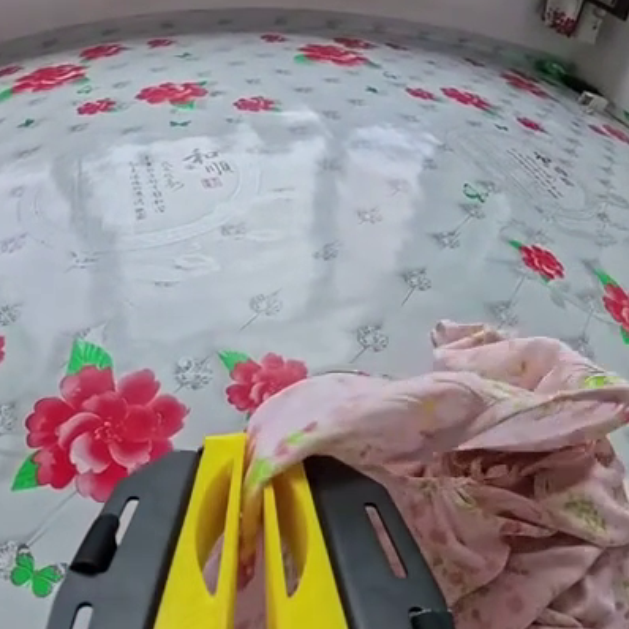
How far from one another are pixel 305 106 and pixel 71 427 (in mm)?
821

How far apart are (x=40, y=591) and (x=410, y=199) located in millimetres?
715

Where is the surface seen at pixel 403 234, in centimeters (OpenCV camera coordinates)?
(12.8, -11.8, 64.8)

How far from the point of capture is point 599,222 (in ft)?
2.826

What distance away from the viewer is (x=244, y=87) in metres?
0.977

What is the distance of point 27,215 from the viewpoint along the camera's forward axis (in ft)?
1.898

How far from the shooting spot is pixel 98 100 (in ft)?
2.898

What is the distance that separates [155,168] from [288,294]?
354 millimetres

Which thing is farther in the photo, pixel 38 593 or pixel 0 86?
pixel 0 86

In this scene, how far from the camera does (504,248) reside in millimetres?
680

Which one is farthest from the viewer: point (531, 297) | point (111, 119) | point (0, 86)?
point (0, 86)

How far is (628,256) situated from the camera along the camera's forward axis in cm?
79.2

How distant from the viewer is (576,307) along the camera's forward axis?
621mm

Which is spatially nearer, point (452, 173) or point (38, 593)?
point (38, 593)

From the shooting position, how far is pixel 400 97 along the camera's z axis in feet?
3.568

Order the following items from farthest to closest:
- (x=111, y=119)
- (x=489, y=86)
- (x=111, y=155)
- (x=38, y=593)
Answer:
(x=489, y=86), (x=111, y=119), (x=111, y=155), (x=38, y=593)

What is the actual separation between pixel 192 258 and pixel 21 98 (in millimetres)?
804

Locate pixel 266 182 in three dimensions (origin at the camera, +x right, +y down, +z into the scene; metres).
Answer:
(-0.071, -0.207, 0.691)

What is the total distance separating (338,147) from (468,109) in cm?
54.9

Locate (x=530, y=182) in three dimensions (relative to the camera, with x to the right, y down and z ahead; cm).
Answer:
(45.1, -29.5, 88.9)

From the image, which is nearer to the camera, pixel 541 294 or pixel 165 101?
pixel 541 294

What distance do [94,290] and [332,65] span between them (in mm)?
1020

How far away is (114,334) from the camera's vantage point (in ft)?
1.462
